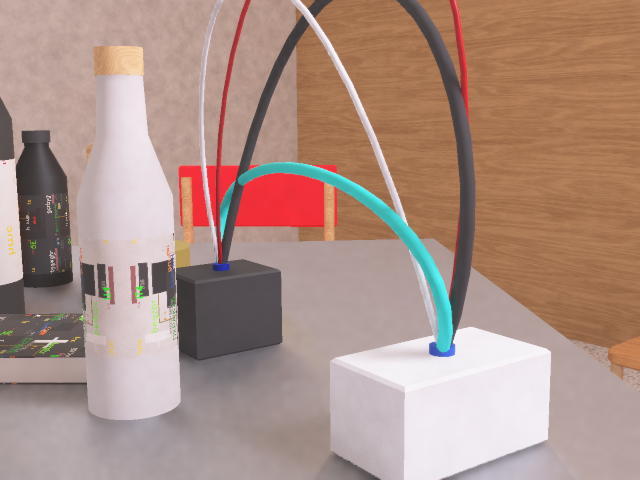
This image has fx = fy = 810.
For the bottle @ x=43, y=214 and the point at x=466, y=171, whose distance to the camera is larger? Reply in plain English. That's the bottle @ x=43, y=214.
Work out how far the point at x=87, y=309 is from the camera's viewpoint. [inches] Reply in plain English. About 20.0 inches.
Now find how far the bottle @ x=43, y=214 is from the point at x=386, y=99. [inches] Reply in plain English. ~134.5 inches
Which sits closer to the camera, the point at x=44, y=367 or the point at x=145, y=42, in this frame? Reply in plain English. Looks like the point at x=44, y=367.
Give me the depth of the point at x=314, y=168. [inches] Reply in plain English. Somewhere near 20.2 inches.
At what distance from the camera does the point at x=386, y=99 appear in inches? Reply in plain English. Close to 163.9 inches.
Give me the range from the camera to the point at x=476, y=326. [inches] Reply in plain English. Its depth is about 28.3 inches.
